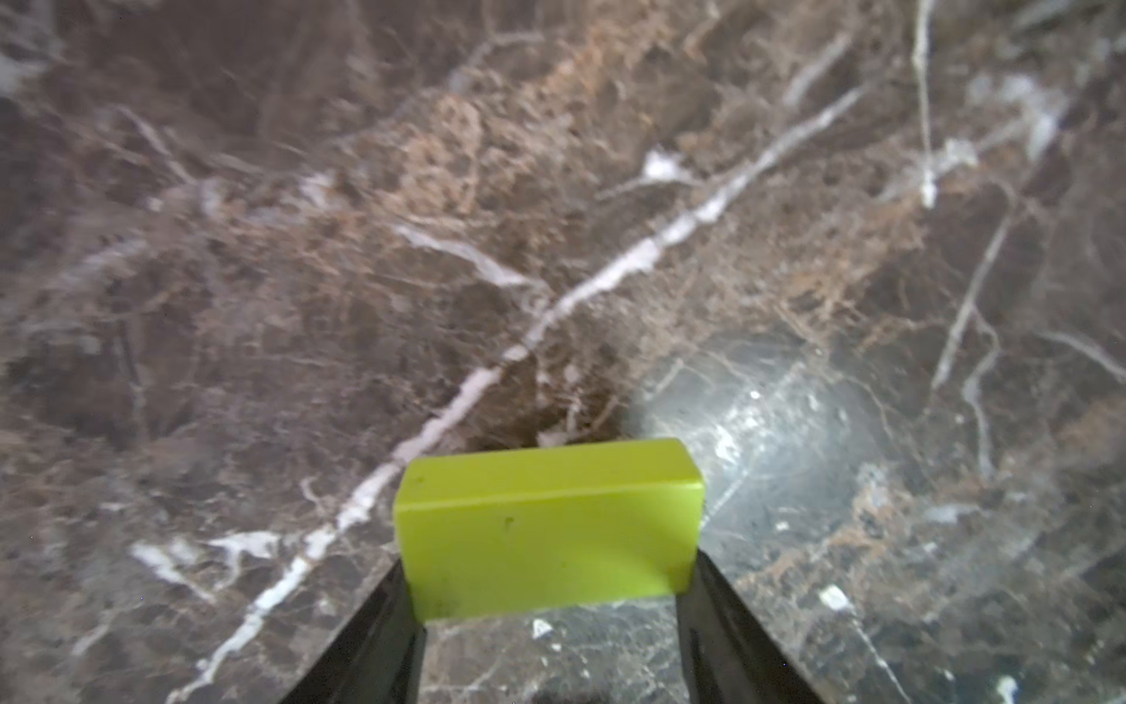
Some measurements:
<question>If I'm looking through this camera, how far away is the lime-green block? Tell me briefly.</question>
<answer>About 0.080 metres.</answer>
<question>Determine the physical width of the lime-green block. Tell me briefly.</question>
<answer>The lime-green block: about 0.033 metres.</answer>
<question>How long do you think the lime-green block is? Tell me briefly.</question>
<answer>It comes to about 0.062 metres.</answer>
